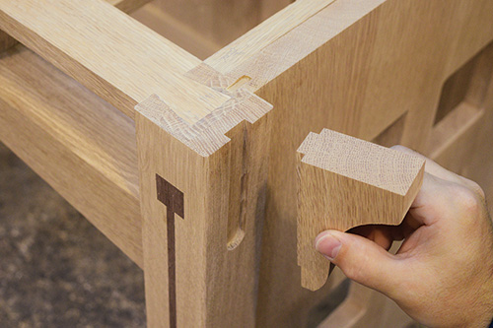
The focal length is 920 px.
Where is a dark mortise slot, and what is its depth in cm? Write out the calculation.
Location: (238, 186)
Opposite edges: (234, 248), (241, 124)
Span in pixels = √((241 − 234)² + (248 − 124)²) = 124 px
Physical span ≈ 9.2 cm
Distance from the camera = focal length × physical span / span in pixels = 920 × 9.2 / 124 = 68.3 cm
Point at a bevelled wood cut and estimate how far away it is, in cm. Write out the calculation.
Location: (349, 192)
Opposite edges: (298, 263), (390, 149)
Span in pixels = √((390 − 298)² + (263 − 149)²) = 146 px
Physical span ≈ 10.3 cm
Distance from the camera = focal length × physical span / span in pixels = 920 × 10.3 / 146 = 64.9 cm
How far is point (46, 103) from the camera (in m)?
0.833
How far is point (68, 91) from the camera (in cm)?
85.5
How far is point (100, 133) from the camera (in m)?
0.813
